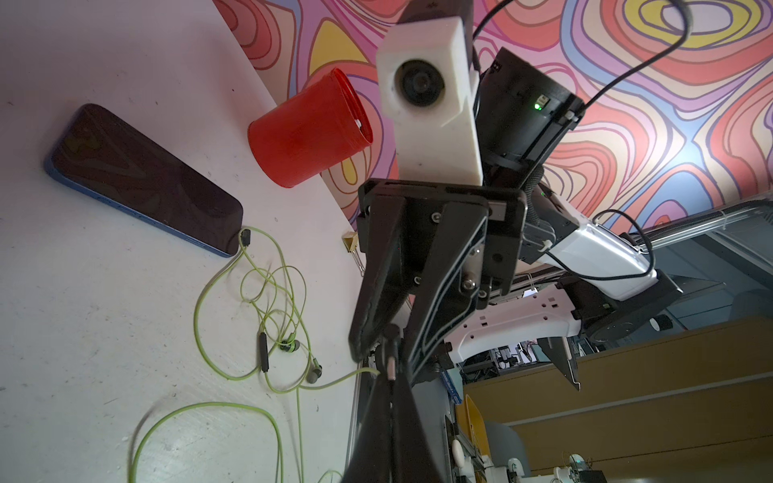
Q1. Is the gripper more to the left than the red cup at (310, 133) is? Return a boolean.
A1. False

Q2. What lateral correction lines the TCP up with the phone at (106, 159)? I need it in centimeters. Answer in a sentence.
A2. In the left-right direction, the phone at (106, 159) is displaced from the claw by 21.8 centimeters left.

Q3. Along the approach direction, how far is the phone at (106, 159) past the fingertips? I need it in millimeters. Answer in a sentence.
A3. Moving straight along its axis, the tool tip reaches the level of the phone at (106, 159) after 149 millimeters.

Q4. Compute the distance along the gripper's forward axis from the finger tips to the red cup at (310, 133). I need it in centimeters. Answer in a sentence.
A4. Along where the gripper points, the separation between its tips and the red cup at (310, 133) is 32.6 centimeters.

